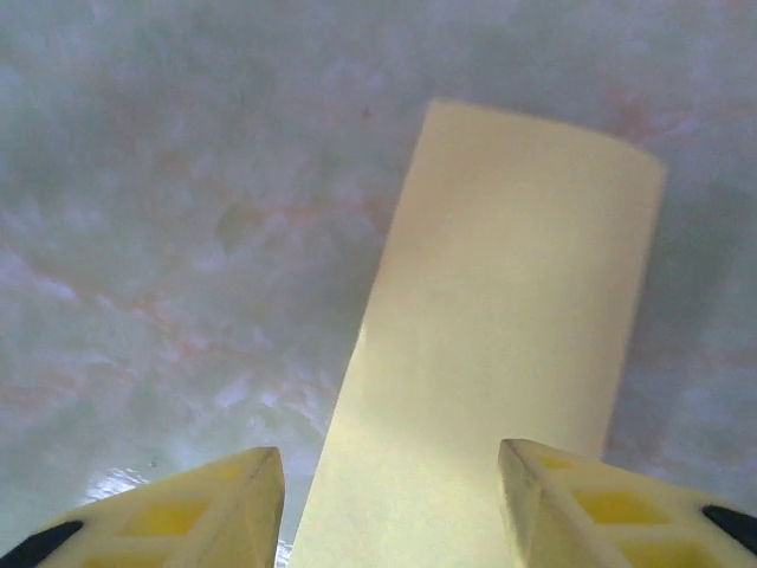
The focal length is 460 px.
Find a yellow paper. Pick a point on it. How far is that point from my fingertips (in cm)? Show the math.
Where the fingertips would meet: pixel (390, 465), depth: about 9.3 cm
Yellow paper: pixel (498, 322), depth: about 17.9 cm
Forward = object depth - fingertip depth = 17.9 - 9.3 = 8.6 cm
Right of the fingertips: about 4.3 cm
Down from the fingertips: about -2.2 cm
Distance = sqrt(forward^2 + right^2 + down^2) = sqrt(8.6^2 + 4.3^2 + (-2.2)^2) = 9.9 cm
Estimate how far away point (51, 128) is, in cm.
19.3
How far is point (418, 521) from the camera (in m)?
0.168
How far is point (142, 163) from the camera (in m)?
0.190
